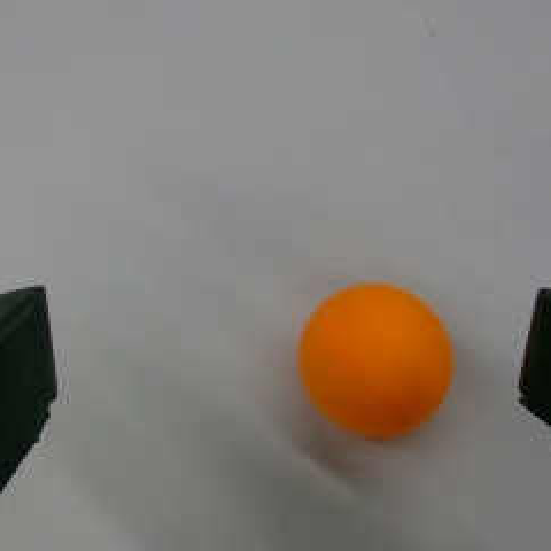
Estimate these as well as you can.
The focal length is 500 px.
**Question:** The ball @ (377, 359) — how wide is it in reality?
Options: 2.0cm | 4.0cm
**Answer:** 4.0cm

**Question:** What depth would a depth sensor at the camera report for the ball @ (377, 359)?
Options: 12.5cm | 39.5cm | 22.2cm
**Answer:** 12.5cm

